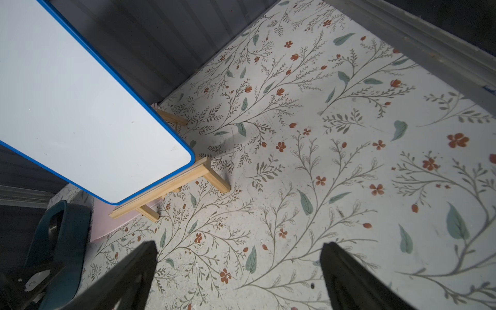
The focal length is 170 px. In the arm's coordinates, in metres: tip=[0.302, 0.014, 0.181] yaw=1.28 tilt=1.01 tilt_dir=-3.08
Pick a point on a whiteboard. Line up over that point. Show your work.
Whiteboard: at (67, 107)
Spot straight below the gripper: (303, 246)
Error right in the picture ≈ -0.207 m
Error up in the picture ≈ 0.134 m
Picture right, in the arm's axes = (cos(yaw), sin(yaw)) = (cos(1.28), sin(1.28)) = (0.287, 0.958)
Picture up, in the arm's axes = (-sin(yaw), cos(yaw)) = (-0.958, 0.287)
Move = error right × picture right + error up × picture up = -0.207 × (0.287, 0.958) + 0.134 × (-0.958, 0.287) = (-0.188, -0.160) m
Target = tip + move = (0.302, 0.014) + (-0.188, -0.160) = (0.114, -0.146) m
Length of the move = √((-0.188)² + (-0.160)²) = 0.247 m
Lined up before moving (within 0.02 m)? 0.247 ≥ 0.02, so no
